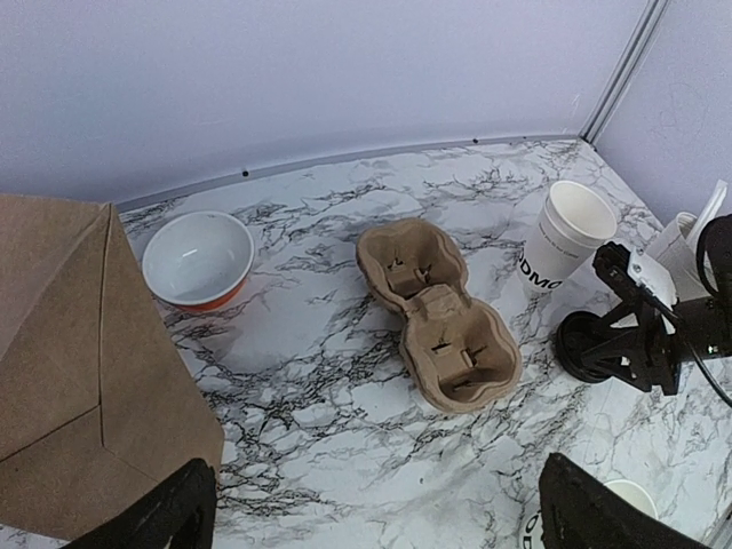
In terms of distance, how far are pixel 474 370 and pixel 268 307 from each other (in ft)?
0.732

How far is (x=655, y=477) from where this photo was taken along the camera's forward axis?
332 mm

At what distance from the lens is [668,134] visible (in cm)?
59.6

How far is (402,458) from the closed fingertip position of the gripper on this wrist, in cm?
26.0

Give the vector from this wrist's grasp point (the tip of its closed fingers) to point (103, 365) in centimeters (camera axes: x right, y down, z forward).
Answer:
(-11.1, -1.9, 3.6)

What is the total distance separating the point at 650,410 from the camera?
38.4 cm

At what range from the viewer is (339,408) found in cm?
34.8

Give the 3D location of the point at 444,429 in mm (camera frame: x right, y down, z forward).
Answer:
(69, 141, 349)

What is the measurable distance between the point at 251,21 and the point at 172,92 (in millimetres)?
129

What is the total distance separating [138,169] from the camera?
1.483ft

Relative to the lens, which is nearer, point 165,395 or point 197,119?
point 165,395

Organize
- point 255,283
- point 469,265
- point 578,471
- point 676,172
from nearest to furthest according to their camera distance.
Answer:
point 578,471 < point 255,283 < point 469,265 < point 676,172

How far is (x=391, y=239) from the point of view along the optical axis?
0.414 metres

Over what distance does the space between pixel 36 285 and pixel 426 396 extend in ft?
0.955

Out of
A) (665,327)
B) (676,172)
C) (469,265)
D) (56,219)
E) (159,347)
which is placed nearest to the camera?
(56,219)

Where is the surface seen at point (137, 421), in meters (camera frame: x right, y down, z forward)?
(-0.117, 0.069, 0.159)

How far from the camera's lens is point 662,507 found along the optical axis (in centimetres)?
31.0

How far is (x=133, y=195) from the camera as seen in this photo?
1.566ft

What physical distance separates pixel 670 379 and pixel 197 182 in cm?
61.9

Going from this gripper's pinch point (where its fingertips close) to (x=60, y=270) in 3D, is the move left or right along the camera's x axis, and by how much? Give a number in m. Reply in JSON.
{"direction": "left", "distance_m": 0.105}

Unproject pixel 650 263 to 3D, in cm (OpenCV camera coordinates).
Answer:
(24.6, -1.6, 28.3)

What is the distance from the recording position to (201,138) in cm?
46.2

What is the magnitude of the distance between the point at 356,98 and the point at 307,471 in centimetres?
47.9

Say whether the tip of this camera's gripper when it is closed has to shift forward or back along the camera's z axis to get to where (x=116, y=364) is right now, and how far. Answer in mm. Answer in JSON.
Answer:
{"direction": "forward", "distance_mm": 46}

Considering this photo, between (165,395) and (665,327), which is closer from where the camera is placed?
(165,395)

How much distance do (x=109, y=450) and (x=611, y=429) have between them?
46.4 cm

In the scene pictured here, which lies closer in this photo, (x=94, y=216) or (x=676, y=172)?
(x=94, y=216)
